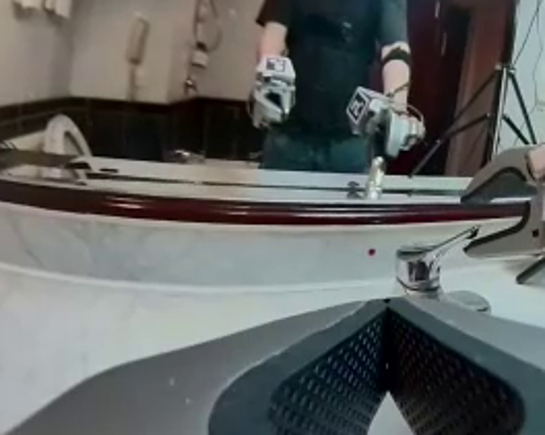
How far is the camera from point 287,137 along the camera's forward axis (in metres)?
1.060

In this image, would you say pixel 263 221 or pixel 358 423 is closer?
pixel 358 423

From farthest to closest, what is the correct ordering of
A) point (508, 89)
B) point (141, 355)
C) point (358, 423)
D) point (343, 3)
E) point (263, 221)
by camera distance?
point (343, 3)
point (508, 89)
point (263, 221)
point (141, 355)
point (358, 423)

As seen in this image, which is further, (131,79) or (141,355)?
(131,79)

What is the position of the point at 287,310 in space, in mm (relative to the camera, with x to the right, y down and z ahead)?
(17, 123, 426)

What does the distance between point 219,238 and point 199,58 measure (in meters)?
2.011

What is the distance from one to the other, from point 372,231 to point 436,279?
0.411 ft

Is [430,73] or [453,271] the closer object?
[453,271]

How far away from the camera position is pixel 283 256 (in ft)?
1.474

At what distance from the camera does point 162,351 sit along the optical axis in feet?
1.179

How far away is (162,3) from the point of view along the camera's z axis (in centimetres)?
147.6

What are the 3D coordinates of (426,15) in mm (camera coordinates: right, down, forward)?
(957, -1345, 1598)

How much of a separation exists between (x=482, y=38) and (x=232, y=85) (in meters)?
1.772

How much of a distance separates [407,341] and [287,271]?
0.368 metres

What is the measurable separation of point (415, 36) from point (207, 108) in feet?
5.068

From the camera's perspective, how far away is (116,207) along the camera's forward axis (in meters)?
0.408

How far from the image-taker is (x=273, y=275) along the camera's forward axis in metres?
0.461

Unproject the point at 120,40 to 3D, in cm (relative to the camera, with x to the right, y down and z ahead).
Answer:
(-86.5, -87.3, 152.1)

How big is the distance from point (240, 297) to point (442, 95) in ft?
6.829

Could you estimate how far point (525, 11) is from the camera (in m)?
0.686

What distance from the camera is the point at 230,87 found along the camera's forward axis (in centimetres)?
217.1

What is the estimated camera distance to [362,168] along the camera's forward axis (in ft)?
3.675

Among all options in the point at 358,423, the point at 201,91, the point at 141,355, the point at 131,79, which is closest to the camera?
the point at 358,423
